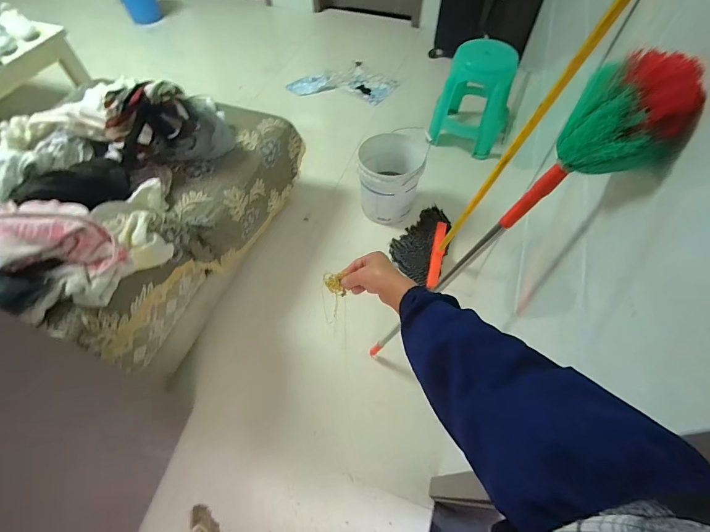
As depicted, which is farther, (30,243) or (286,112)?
(286,112)

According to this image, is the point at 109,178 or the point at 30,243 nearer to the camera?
the point at 30,243

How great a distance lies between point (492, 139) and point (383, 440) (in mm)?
1540

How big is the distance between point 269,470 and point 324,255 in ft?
2.73

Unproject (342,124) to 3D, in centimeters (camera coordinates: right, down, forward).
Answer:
(-7.7, -86.3, 212.9)

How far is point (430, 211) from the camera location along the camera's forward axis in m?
1.69

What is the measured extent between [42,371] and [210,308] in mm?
635

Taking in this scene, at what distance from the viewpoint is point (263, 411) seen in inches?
50.19

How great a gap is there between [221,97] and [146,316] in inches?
70.36

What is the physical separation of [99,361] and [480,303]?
4.187 feet

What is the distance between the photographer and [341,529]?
41.75 inches

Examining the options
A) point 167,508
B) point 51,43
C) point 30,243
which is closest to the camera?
point 30,243

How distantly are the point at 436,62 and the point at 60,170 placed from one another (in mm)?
2281

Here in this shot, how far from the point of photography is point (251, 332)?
4.457ft

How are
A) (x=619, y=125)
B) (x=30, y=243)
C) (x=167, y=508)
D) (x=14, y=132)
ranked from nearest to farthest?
(x=619, y=125) < (x=30, y=243) < (x=167, y=508) < (x=14, y=132)

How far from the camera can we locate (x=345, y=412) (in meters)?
1.23

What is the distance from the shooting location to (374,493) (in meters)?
1.10

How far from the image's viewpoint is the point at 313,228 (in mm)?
1666

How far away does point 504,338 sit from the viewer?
0.34 m

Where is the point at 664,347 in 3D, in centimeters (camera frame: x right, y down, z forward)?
(28.3, 7.5, 32.0)

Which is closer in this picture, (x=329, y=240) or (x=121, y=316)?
(x=121, y=316)

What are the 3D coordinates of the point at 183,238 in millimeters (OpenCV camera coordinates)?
(-521, -83, 1058)

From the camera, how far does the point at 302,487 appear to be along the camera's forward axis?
1134 mm
